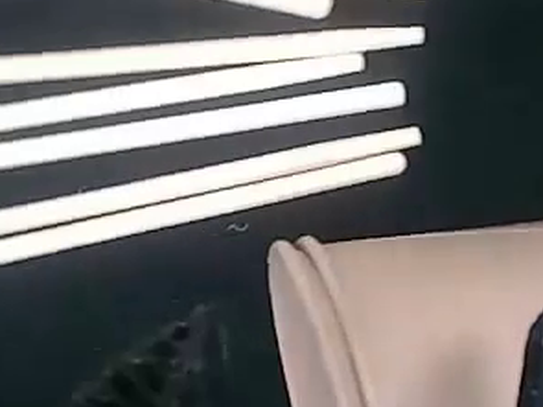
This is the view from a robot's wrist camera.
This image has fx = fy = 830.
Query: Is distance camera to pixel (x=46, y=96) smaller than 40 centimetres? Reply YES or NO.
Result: YES
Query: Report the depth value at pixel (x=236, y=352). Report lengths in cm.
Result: Pixel (x=236, y=352) sits about 21.5 centimetres away.
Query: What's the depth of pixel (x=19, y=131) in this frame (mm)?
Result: That's 191 millimetres.
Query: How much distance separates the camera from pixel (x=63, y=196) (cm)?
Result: That's 19.7 centimetres.
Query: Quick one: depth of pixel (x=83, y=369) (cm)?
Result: 21.4 centimetres or so.
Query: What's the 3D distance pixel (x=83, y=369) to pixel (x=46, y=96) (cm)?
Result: Looks like 7.1 centimetres.
